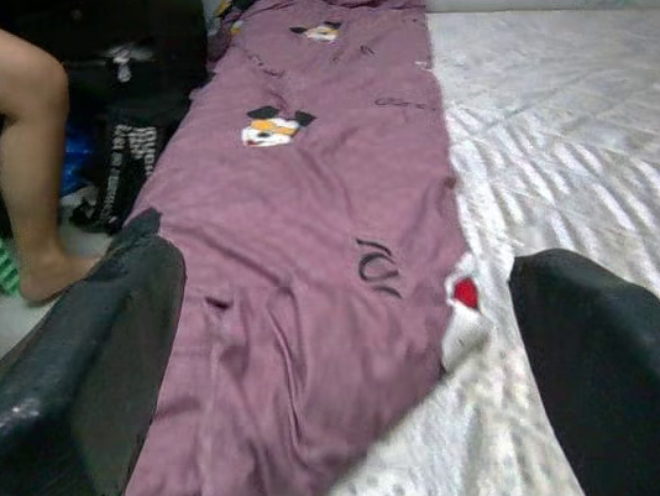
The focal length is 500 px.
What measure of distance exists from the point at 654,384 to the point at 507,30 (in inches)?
53.68

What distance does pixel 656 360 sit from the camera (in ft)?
0.211

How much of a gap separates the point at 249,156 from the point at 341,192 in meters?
0.175

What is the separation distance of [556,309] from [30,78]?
102.5 cm

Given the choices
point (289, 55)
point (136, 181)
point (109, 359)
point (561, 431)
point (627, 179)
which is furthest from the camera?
point (136, 181)

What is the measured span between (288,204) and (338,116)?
25.6 centimetres

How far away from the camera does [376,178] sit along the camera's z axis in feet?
2.184

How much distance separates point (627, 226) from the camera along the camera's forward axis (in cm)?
61.5

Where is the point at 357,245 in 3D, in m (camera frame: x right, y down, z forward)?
(0.030, -0.003, 0.554)

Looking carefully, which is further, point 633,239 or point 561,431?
point 633,239

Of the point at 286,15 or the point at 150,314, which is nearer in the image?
the point at 150,314

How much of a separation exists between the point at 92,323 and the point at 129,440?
0.021m

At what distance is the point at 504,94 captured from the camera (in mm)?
934

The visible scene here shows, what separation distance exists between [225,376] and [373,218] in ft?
0.996

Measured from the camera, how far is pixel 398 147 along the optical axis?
734 millimetres

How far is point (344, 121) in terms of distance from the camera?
2.628 ft

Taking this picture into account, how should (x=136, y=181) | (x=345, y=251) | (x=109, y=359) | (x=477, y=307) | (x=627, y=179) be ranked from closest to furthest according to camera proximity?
(x=109, y=359)
(x=477, y=307)
(x=345, y=251)
(x=627, y=179)
(x=136, y=181)

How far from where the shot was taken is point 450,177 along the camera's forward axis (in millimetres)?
666

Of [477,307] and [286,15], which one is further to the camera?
[286,15]

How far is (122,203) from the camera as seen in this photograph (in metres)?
1.197

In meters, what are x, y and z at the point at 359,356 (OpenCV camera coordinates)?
(0.022, 0.084, 0.391)

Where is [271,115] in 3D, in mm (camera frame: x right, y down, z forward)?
(-99, -223, 847)

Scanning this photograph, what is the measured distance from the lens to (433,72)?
102.9 centimetres
